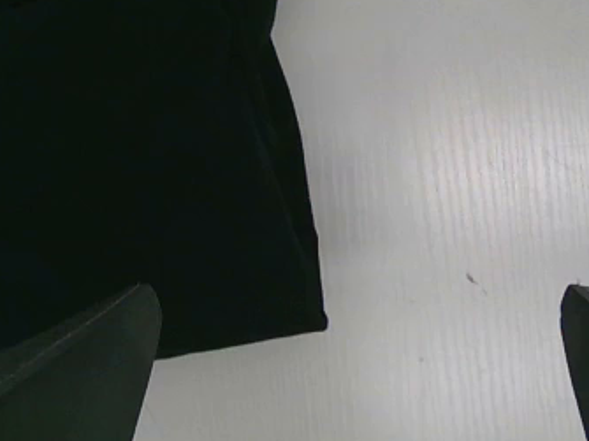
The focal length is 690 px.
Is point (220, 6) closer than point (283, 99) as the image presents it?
Yes

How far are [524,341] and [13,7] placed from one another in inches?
11.89

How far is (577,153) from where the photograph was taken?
13.51 inches

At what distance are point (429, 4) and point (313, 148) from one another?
92 millimetres

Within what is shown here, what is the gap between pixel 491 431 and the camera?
36.9 centimetres

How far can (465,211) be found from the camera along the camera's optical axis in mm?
351

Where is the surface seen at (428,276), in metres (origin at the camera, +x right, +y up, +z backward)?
(0.070, -0.030, -0.358)

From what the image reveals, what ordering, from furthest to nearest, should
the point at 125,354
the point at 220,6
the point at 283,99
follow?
the point at 283,99 > the point at 220,6 > the point at 125,354

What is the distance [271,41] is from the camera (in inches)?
13.37

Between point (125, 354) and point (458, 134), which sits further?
point (458, 134)

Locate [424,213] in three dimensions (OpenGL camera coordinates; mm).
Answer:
(68, 4, -353)

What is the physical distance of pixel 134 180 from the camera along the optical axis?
1.055 feet

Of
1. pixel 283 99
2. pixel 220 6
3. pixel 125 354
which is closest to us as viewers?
pixel 125 354

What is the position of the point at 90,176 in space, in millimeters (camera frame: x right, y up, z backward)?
(-92, 20, -323)

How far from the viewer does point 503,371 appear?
1.193 feet

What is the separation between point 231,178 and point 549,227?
16.6 cm

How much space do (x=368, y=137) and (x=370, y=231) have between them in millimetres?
48

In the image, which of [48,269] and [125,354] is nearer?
[125,354]

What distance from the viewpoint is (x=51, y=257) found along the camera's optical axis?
33.2 centimetres

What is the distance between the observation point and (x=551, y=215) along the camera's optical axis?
0.35 m

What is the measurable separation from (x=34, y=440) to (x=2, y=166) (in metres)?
0.25

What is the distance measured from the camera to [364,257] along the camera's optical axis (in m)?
0.36

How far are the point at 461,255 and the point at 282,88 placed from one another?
0.412 ft
